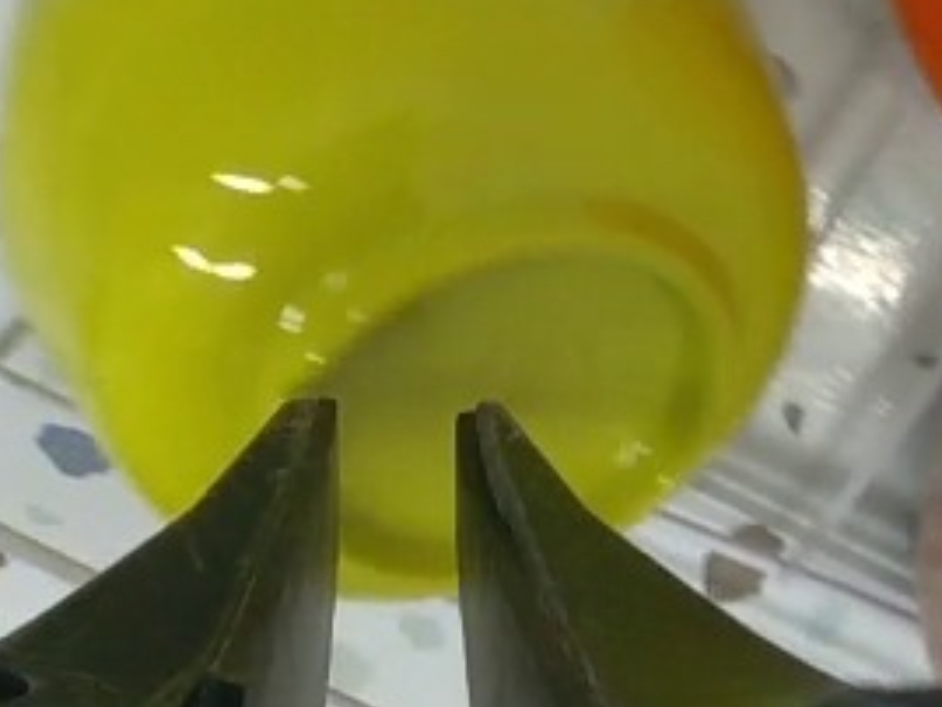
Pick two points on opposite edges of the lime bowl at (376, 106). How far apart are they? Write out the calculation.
True span ≈ 9.6 cm
Opposite edges: (22, 300), (750, 25)
Span in the image = √((750 − 22)² + (300 − 25)²) = 778 px
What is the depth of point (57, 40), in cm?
16.3
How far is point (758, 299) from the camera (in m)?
0.166
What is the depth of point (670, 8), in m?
0.161
